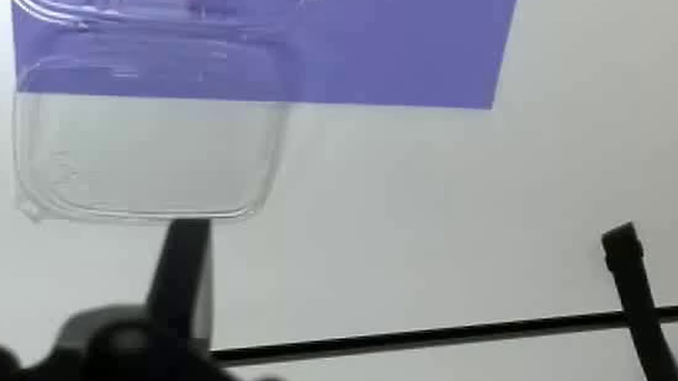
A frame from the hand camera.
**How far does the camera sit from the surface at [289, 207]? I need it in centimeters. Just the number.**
66.3

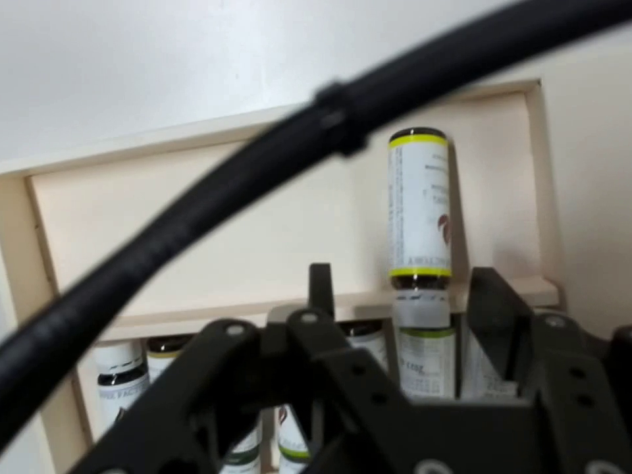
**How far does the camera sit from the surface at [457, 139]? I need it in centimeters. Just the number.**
20.8

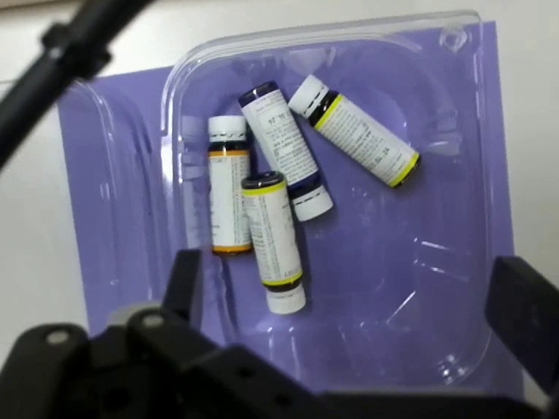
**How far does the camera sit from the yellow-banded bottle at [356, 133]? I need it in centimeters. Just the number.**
29.2

